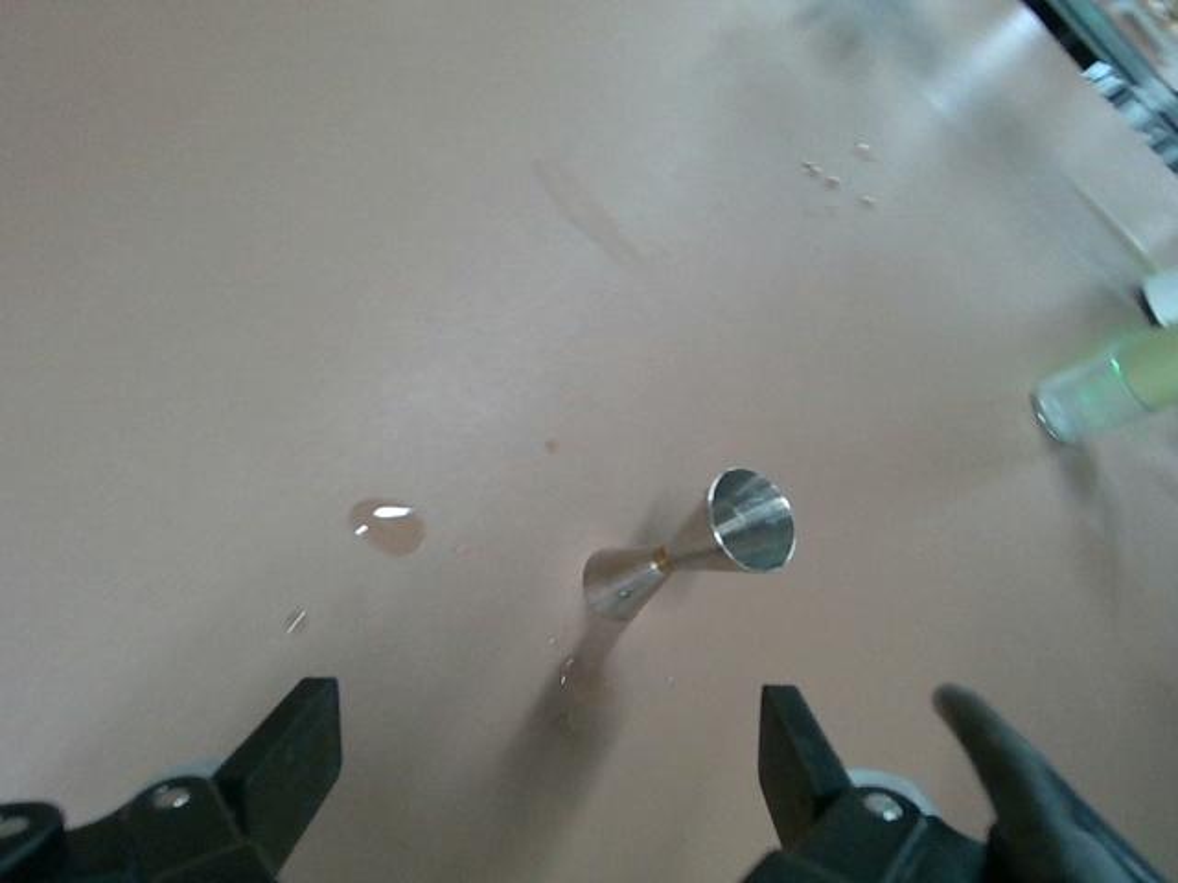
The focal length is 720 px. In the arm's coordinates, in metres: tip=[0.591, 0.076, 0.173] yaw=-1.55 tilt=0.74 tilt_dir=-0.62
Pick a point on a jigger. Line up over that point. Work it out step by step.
Jigger: at (739, 532)
Where the gripper would land: (374, 768)
Offset right in the image ≈ 0.134 m
Offset up in the image ≈ 0.098 m
Image right, in the arm's axes = (cos(yaw), sin(yaw)) = (cos(-1.55), sin(-1.55)) = (0.021, -1.000)
Image up, in the arm's axes = (-sin(yaw), cos(yaw)) = (1.000, 0.021)
Move = offset right · image right + offset up · image up = 0.134 · (0.021, -1.000) + 0.098 · (1.000, 0.021) = (0.101, -0.132) m
New position = tip + move = (0.591, 0.076) + (0.101, -0.132) = (0.692, -0.056) m
Length of the move = √(0.101² + (-0.132)²) = 0.166 m
Lined up before moving (within 0.02 m)? 0.166 ≥ 0.02, so no
